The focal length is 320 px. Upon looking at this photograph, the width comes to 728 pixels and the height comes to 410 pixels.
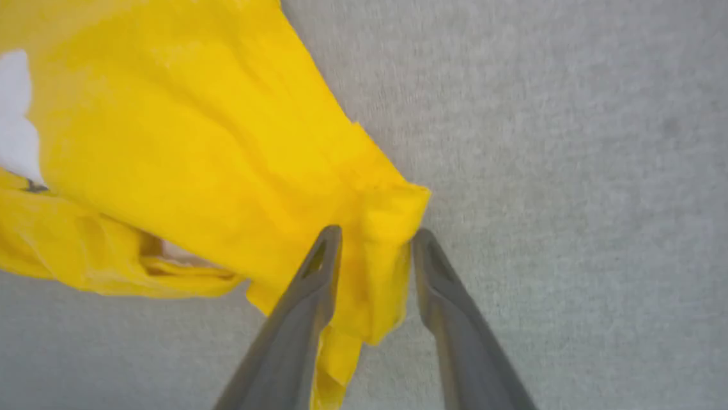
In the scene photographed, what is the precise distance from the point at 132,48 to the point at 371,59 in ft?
0.384

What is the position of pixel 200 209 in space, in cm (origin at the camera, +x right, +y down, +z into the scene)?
(-7.2, 0.2, 14.0)

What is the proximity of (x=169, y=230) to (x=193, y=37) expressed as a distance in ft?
0.292

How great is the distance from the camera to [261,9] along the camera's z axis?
0.136 meters

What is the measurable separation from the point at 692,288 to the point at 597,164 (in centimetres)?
5.9

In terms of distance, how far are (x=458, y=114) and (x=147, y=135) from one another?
0.140 metres

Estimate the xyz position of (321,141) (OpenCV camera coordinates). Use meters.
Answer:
(-0.018, -0.027, 0.137)

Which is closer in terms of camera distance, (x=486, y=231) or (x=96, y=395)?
(x=486, y=231)

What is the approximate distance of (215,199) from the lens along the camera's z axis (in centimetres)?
14.0

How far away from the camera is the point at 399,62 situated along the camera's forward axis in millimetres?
131

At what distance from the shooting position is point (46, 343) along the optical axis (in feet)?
0.604

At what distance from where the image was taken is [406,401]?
0.470 feet

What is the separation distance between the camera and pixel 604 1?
0.117 metres

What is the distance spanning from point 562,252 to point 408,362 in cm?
7.9

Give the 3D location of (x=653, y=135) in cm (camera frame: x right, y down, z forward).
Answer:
(10.7, -2.6, 11.3)

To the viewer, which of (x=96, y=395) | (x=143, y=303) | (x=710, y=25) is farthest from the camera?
(x=96, y=395)

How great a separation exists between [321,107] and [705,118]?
14.6cm

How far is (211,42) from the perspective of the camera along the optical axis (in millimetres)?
142

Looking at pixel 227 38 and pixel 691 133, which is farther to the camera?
pixel 227 38

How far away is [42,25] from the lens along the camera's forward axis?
0.168 meters

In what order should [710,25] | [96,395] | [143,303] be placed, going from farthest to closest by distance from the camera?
[96,395] > [143,303] > [710,25]

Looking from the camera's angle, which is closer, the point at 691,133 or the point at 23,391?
the point at 691,133

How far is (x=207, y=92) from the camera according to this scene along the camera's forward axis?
0.466 ft
